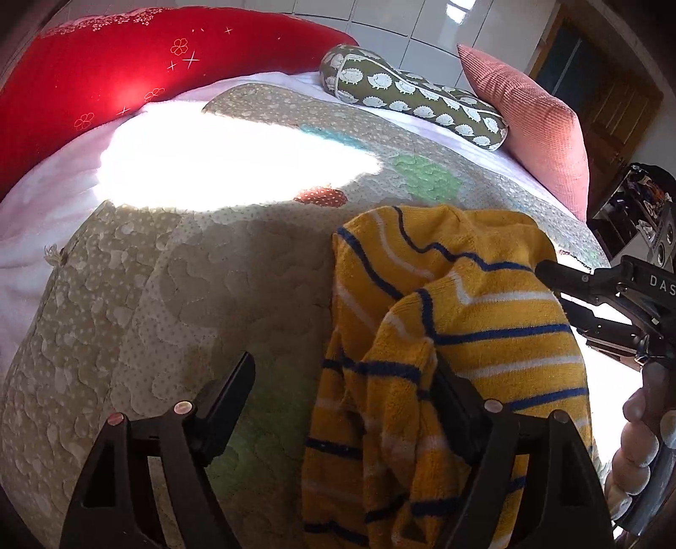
Query: What's the depth to the spot at (259, 158)?
Result: 0.22 metres
Query: Along the viewing direction, how far away is the spot at (189, 167)?
Result: 0.20 metres
Query: Work out how far the spot at (215, 167) is from the camera's viewpoint.
Result: 0.20 metres
Query: dist the spot at (215, 167) to the spot at (270, 141)?
Result: 0.07 metres
Query: Which lies at a shorter distance from the camera: the spot at (270, 141) or the spot at (325, 224)?
Result: the spot at (325, 224)
Query: Can you tell how far the spot at (446, 181) is from the camera?
Result: 0.28 metres
Query: Depth estimate for the spot at (363, 210), please.
Result: 0.22 metres
Query: Please compute the straight-line distance between the spot at (325, 224) and the spot at (189, 167).
Result: 0.14 metres
